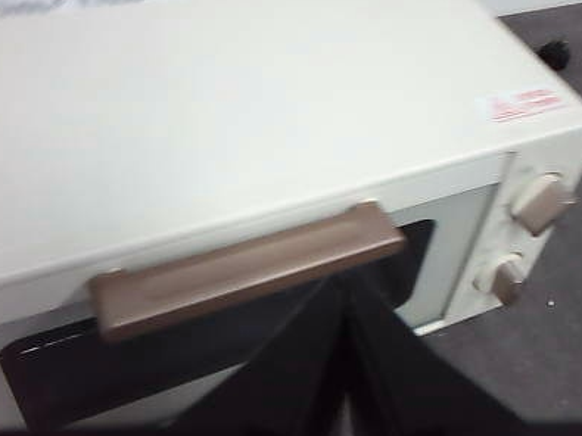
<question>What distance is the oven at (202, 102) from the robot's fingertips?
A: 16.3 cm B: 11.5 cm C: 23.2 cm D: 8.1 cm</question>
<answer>C: 23.2 cm</answer>
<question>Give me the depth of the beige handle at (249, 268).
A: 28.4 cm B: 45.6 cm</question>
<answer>A: 28.4 cm</answer>
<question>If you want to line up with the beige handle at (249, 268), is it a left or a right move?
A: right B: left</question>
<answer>B: left</answer>
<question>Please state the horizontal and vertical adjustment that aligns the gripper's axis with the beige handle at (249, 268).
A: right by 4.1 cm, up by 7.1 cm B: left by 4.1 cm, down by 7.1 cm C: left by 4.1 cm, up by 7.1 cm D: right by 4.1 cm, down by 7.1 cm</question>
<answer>B: left by 4.1 cm, down by 7.1 cm</answer>
